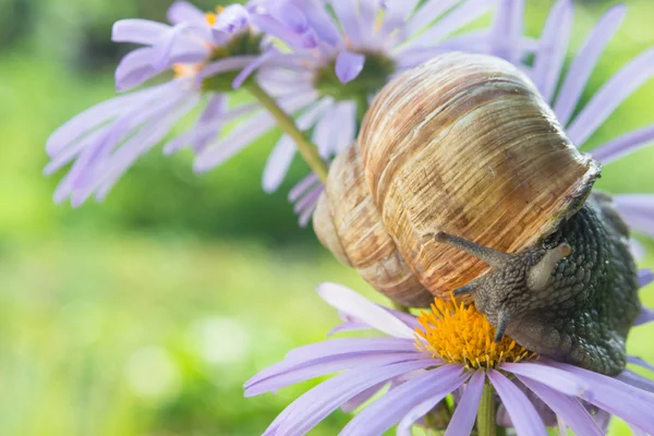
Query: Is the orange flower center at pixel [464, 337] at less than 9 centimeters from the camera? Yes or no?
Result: no
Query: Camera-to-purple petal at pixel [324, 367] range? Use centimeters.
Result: About 16.4 centimeters.
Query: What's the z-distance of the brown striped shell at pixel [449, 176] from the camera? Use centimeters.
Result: That's 15.5 centimeters.
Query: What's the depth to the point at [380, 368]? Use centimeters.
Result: Roughly 16.2 centimeters.
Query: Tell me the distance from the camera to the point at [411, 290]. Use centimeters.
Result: Estimated at 17.0 centimeters.
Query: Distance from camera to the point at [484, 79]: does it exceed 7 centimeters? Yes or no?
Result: yes
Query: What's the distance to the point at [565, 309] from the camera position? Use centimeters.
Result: Maybe 16.2 centimeters.
